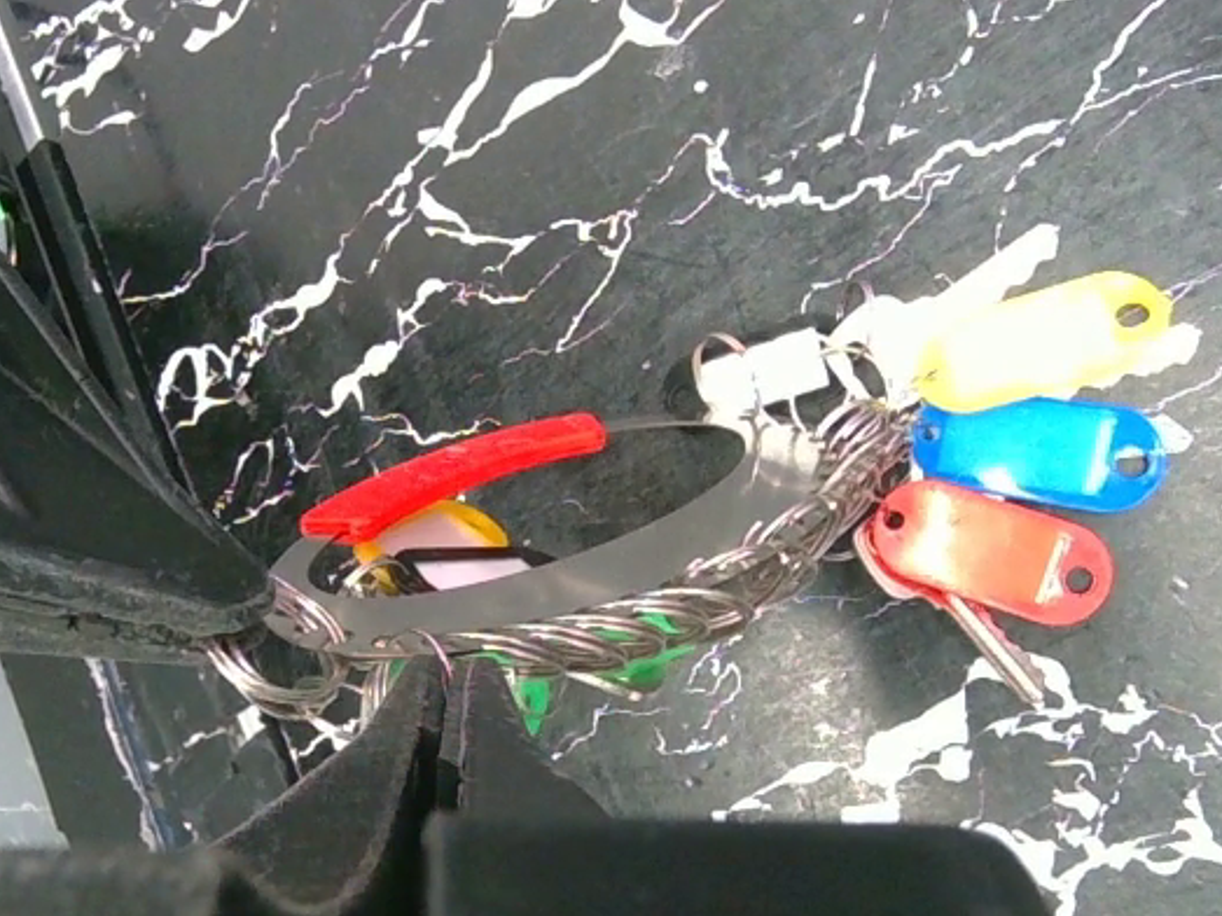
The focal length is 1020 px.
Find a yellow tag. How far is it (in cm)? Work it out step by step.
Position in the image: (1050, 342)
Edges: (1028, 292), (1058, 396)
Apparent size = √((1058 - 1028)² + (396 - 292)²) = 108 px
True size ≈ 2.3 cm
Depth = focal length × true size / apparent size = 1020 × 2.3 / 108 = 21.7 cm
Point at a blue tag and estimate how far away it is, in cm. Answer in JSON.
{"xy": [1050, 452], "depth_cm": 20.1}
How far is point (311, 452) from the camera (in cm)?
32.2
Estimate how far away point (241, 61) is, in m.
0.332
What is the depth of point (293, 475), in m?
0.326
